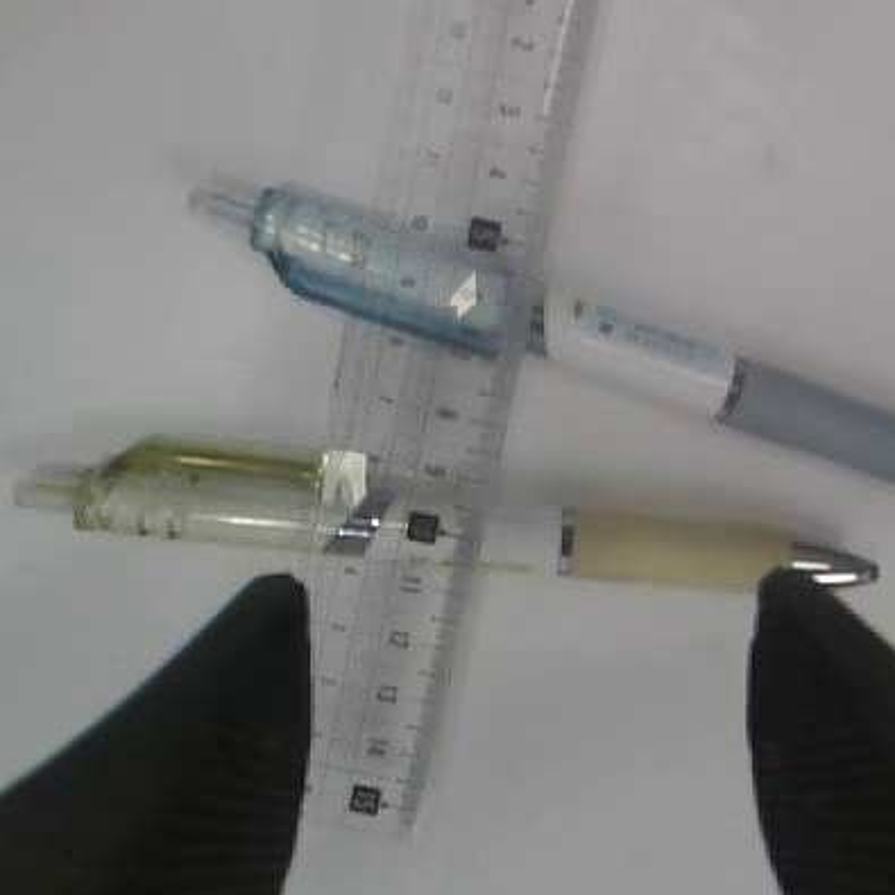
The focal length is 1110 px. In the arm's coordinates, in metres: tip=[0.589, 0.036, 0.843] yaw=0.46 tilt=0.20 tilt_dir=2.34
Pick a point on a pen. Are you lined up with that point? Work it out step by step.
Pen: at (388, 277)
Going straight down, the gripper lands at: (550, 462)
Error right in the picture ≈ -0.027 m
Error up in the picture ≈ 0.033 m
Picture right, in the arm's axes = (cos(yaw), sin(yaw)) = (cos(0.46), sin(0.46)) = (0.896, 0.444)
Picture up, in the arm's axes = (-sin(yaw), cos(yaw)) = (-0.444, 0.896)
Move = error right × picture right + error up × picture up = -0.027 × (0.896, 0.444) + 0.033 × (-0.444, 0.896) = (-0.039, 0.018) m
New position = tip + move = (0.589, 0.036) + (-0.039, 0.018) = (0.550, 0.054) m
Distance to move = √((-0.039)² + 0.018²) = 0.043 m
Lined up (within 0.02 m)? 0.043 ≥ 0.02, so no
